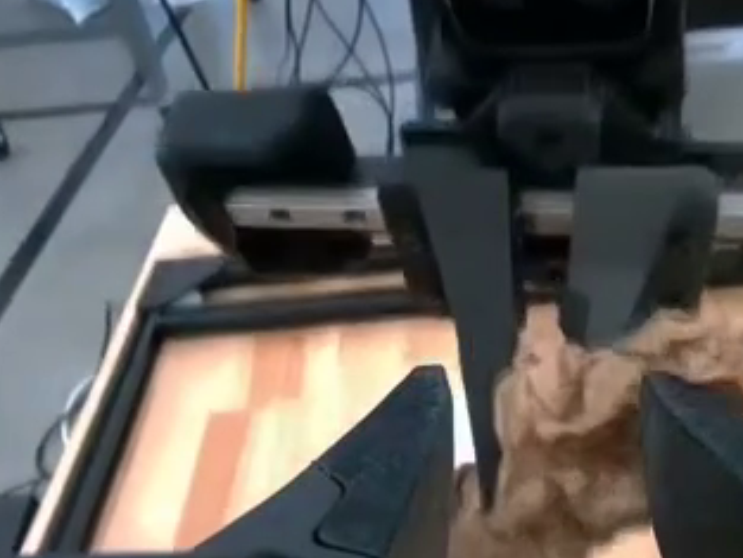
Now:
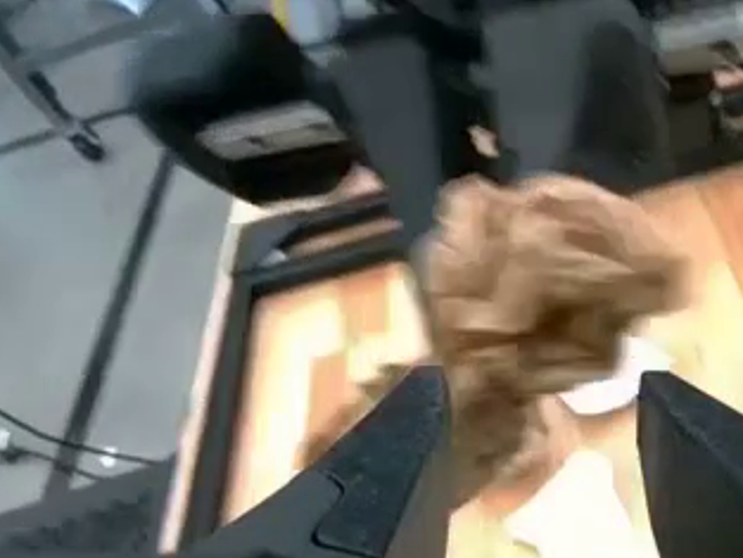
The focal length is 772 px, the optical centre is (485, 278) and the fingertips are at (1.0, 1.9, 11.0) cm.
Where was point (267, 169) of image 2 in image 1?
[276, 239]
